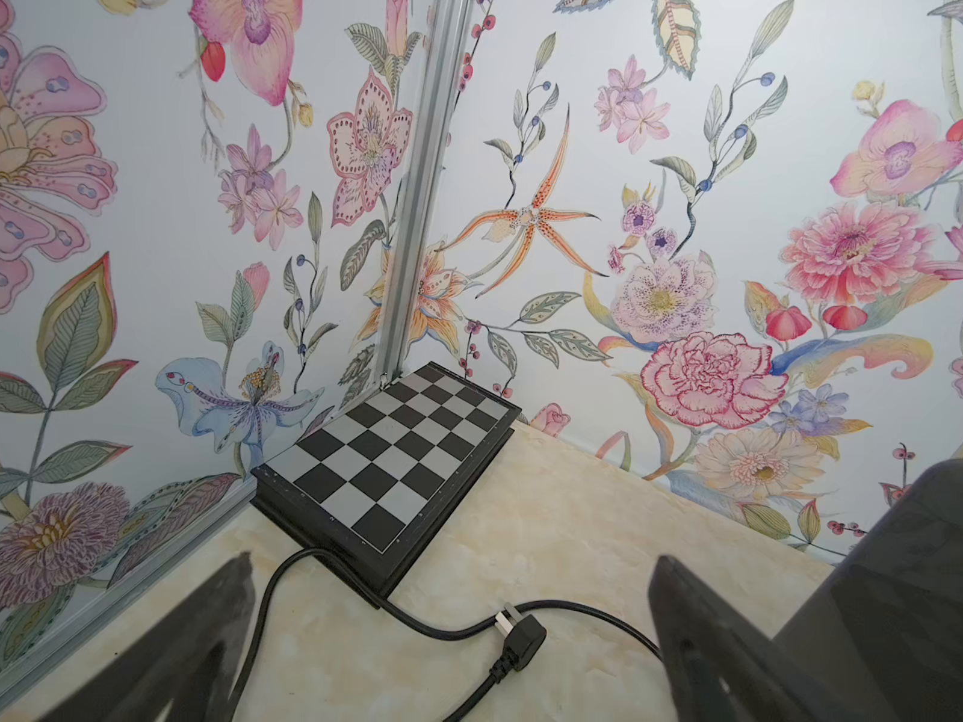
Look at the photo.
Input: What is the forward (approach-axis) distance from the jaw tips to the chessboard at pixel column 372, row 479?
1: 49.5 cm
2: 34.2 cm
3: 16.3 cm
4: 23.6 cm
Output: 4: 23.6 cm
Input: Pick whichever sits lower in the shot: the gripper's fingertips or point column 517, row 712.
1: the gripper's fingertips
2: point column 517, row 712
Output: 2: point column 517, row 712
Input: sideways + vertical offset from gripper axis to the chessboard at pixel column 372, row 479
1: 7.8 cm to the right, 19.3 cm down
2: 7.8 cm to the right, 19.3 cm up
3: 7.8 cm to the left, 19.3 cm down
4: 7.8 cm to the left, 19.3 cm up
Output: 3: 7.8 cm to the left, 19.3 cm down
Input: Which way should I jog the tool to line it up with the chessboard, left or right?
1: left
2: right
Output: 1: left
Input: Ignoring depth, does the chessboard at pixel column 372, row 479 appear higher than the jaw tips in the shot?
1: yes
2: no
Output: 1: yes
